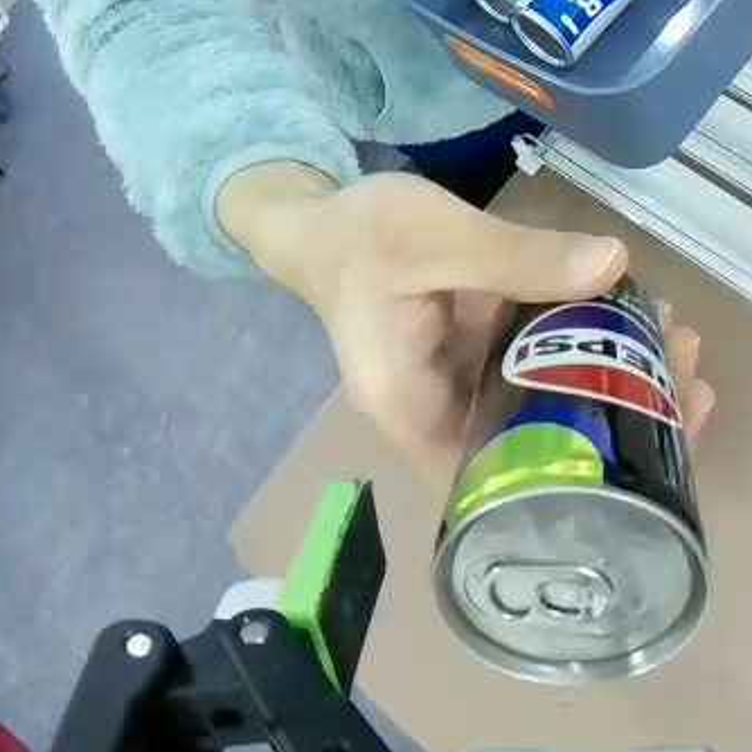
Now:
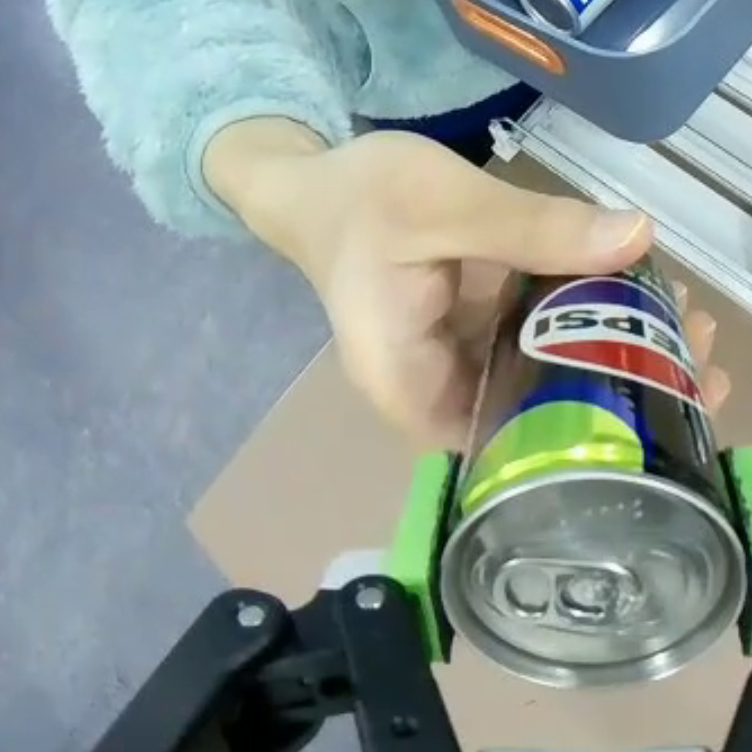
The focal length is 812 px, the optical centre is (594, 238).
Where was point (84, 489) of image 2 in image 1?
[126, 506]
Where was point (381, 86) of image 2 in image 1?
[396, 114]
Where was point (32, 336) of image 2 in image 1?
[70, 356]
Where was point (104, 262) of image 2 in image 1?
[140, 281]
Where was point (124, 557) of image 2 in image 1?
[168, 571]
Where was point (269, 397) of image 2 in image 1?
[307, 409]
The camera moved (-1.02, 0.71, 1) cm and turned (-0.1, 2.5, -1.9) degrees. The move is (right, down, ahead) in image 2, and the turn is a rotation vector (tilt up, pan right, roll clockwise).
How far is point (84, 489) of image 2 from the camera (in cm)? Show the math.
Match in image 1: (126, 506)
Lens distortion: too large to triangulate
Depth ≈ 152.8 cm
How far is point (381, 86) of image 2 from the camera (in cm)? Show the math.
Match in image 1: (396, 114)
Lens distortion: too large to triangulate
Depth ≈ 63.1 cm
